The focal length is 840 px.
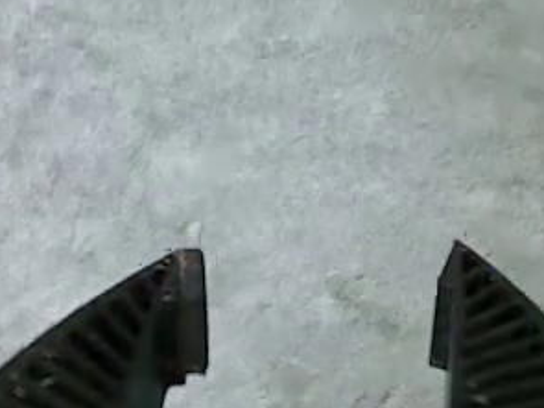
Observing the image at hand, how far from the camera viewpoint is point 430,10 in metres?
0.21

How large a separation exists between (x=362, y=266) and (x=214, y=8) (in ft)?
0.26

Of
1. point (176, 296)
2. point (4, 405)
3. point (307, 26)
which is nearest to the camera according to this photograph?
point (4, 405)

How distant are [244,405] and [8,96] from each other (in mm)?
102

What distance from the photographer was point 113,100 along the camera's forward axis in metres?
0.21

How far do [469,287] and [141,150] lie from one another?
0.11 meters

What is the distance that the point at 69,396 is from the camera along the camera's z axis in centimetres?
10.0

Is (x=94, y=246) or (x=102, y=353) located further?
(x=94, y=246)

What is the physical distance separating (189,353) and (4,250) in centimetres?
10.7

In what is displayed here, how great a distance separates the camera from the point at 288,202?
219 mm

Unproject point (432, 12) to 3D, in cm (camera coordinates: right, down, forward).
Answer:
(4.1, -4.9, 21.2)

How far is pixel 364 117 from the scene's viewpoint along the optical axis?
0.709ft

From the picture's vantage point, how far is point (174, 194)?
0.710 feet

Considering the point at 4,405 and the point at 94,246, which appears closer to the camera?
the point at 4,405

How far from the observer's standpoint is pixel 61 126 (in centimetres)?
21.0

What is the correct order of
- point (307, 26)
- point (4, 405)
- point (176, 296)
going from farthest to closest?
point (307, 26), point (176, 296), point (4, 405)

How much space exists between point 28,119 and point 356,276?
94 millimetres

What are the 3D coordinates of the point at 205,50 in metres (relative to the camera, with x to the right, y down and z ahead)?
(-0.017, -0.039, 0.209)

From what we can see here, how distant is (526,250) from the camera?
0.23 meters

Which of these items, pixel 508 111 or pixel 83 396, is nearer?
pixel 83 396

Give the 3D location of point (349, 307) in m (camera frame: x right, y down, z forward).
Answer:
(0.020, 0.027, 0.227)

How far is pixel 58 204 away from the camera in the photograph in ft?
0.70
